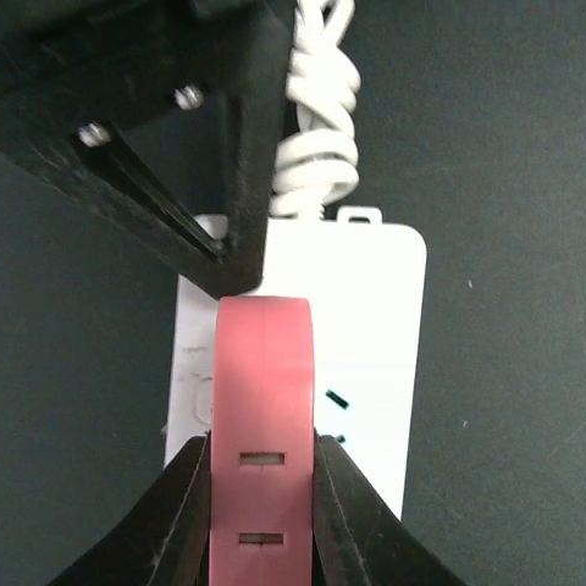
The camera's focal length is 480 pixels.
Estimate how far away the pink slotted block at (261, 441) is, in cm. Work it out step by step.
Actual size ≈ 1.7 cm
Edges: (211, 441), (312, 442)
Size in pixels = √((312 − 211)² + (442 − 441)²) = 101 px
Distance from the camera = focal length × actual size ÷ size in pixels = 480 × 1.7 ÷ 101 = 8.1 cm
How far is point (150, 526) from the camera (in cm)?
6.0
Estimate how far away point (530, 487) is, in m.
0.157
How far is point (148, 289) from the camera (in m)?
0.196
